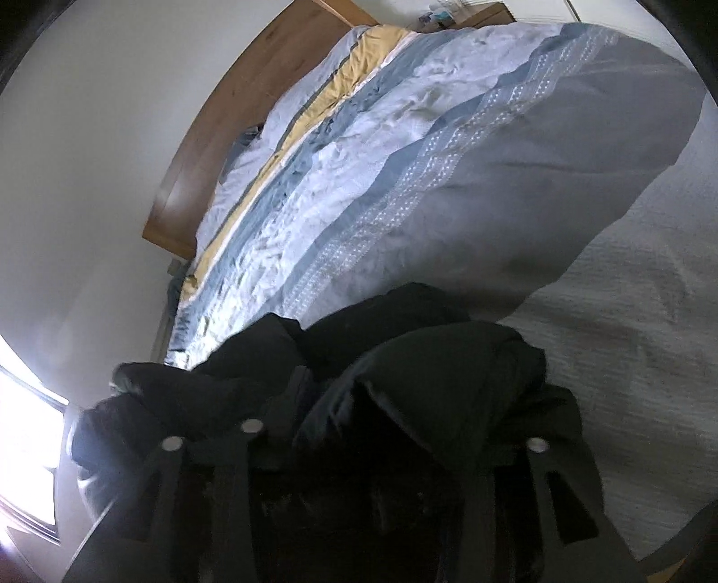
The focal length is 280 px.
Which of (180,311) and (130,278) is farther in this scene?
(130,278)

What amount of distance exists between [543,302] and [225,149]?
1559 mm

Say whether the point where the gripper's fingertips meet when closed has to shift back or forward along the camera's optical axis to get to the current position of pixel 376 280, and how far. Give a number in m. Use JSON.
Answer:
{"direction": "forward", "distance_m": 0.133}

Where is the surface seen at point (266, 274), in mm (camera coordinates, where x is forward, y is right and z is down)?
(521, -174, -54)

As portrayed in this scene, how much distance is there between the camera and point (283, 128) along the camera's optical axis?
933mm

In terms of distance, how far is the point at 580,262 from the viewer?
0.12 meters

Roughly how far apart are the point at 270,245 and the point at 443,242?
442mm

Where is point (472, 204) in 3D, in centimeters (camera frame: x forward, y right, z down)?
(20.0, 9.6, -7.9)

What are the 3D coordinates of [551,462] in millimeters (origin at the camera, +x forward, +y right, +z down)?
(53, 56, 46)

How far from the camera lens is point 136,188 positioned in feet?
3.96

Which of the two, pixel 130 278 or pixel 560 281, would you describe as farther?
pixel 130 278

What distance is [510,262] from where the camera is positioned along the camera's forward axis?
16.0cm

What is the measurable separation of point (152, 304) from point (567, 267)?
222.0 centimetres

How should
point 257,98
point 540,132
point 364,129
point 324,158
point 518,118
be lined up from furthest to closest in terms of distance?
point 257,98 → point 324,158 → point 364,129 → point 518,118 → point 540,132

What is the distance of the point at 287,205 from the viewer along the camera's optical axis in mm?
599

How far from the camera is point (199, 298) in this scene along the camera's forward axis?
105.4 cm

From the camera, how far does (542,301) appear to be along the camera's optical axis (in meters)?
0.13

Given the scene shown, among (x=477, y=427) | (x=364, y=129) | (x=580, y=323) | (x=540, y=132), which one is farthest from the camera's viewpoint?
(x=364, y=129)

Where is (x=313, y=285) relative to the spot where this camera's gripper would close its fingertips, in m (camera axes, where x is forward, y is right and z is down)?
(0.226, -0.055, -0.057)

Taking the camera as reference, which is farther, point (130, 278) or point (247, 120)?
point (130, 278)

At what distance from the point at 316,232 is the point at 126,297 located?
1.91m

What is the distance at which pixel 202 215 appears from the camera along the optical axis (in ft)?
4.74

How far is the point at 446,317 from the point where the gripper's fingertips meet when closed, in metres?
0.07

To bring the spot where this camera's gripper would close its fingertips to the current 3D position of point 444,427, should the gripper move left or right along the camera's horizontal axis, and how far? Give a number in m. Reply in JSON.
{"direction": "right", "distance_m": 0.025}

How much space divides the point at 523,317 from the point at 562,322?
0.084ft

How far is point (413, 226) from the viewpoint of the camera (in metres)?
0.25

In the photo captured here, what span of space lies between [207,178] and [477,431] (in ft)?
5.48
